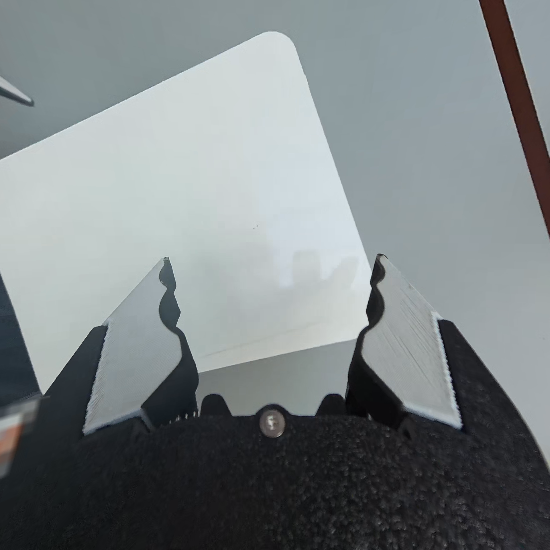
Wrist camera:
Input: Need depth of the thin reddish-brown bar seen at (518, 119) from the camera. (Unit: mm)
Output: The depth is 227 millimetres.
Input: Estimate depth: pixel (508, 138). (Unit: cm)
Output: Around 22.9 centimetres.
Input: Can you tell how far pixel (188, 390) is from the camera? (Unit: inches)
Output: It's roughly 2.8 inches from the lens.
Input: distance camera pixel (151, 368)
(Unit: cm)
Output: It's about 6.7 centimetres away.
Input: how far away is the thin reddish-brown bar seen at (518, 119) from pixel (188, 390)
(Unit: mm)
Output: Roughly 361 millimetres in a straight line.
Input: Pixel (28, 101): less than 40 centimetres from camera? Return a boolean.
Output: true
